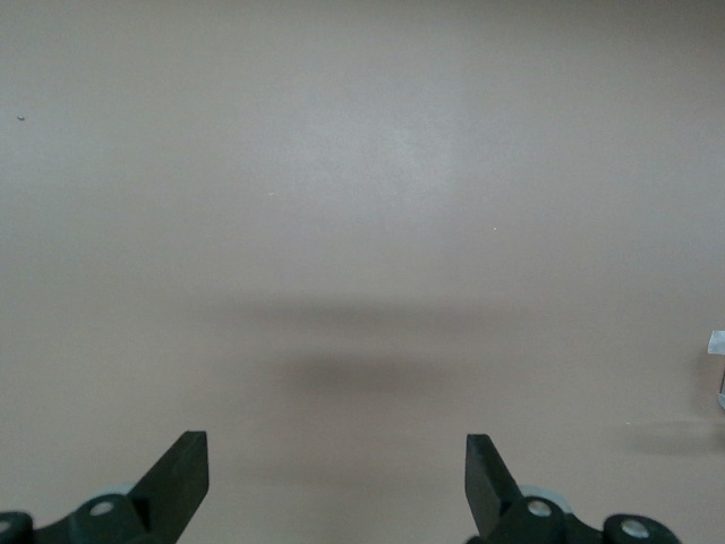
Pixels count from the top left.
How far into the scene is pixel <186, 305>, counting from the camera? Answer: 55.2 centimeters
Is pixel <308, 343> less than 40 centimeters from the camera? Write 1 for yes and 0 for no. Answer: 0
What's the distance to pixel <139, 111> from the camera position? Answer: 52.1 centimeters
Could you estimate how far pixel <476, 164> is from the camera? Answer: 52.3 centimeters
